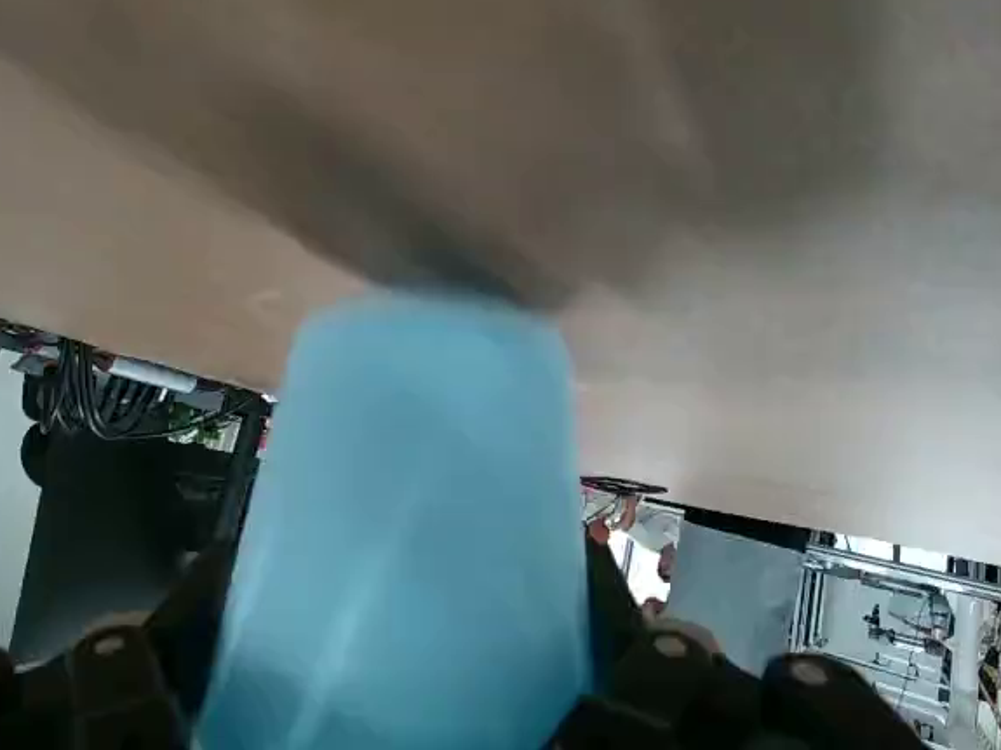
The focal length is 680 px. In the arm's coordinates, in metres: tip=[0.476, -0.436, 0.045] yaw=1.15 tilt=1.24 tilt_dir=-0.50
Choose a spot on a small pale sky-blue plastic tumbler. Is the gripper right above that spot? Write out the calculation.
Small pale sky-blue plastic tumbler: at (406, 602)
Going straight down, the gripper lands at: (472, 308)
Offset right in the picture ~ 0.002 m
Offset up in the picture ~ 0.045 m (as if seen from straight overhead; perspective puts the point's pixel below the landing spot)
Picture right, in the arm's axes = (cos(yaw), sin(yaw)) = (cos(1.15), sin(1.15)) = (0.408, 0.913)
Picture up, in the arm's axes = (-sin(yaw), cos(yaw)) = (-0.913, 0.408)
Move = offset right * picture right + offset up * picture up = 0.002 * (0.408, 0.913) + 0.045 * (-0.913, 0.408) = (-0.040, 0.020) m
Target = tip + move = (0.476, -0.436) + (-0.040, 0.020) = (0.436, -0.416) m
Length of the move = sqrt((-0.040)**2 + 0.020**2) = 0.045 m
Lined up (within 0.02 m)? 0.045 >= 0.02, so no
